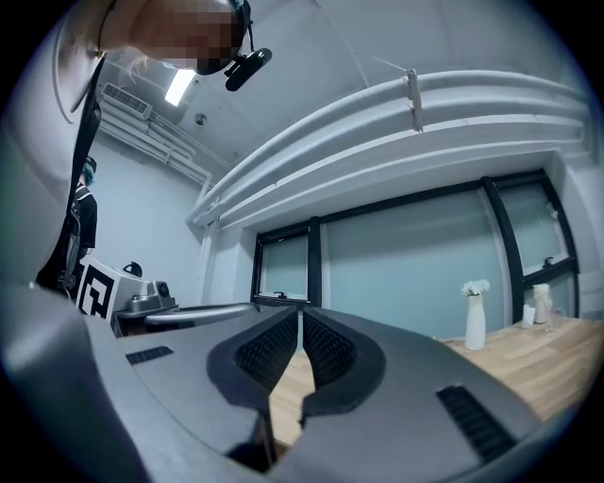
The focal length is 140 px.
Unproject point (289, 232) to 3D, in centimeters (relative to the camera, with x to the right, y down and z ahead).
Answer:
(-17.7, -6.8, 159.9)

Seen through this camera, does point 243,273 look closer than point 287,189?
No

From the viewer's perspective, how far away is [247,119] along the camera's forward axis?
63.84 inches

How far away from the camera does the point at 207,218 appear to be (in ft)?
5.978

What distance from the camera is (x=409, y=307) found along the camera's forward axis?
2.768 feet

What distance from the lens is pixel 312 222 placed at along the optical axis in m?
1.435

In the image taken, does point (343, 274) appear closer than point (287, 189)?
Yes

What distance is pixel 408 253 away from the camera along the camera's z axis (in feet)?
3.141

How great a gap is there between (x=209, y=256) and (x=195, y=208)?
684mm

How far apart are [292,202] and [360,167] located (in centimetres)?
68.5

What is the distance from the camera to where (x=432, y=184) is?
2.791 ft

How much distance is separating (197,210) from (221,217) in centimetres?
37.2

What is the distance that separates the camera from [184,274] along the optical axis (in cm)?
173.5

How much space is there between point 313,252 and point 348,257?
1.063 feet

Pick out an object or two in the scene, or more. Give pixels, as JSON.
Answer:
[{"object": "white vase", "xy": [476, 319]}]

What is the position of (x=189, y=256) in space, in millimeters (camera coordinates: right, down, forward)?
(-1811, 277, 1855)

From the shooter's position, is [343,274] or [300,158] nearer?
[300,158]

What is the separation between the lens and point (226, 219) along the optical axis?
191.9cm
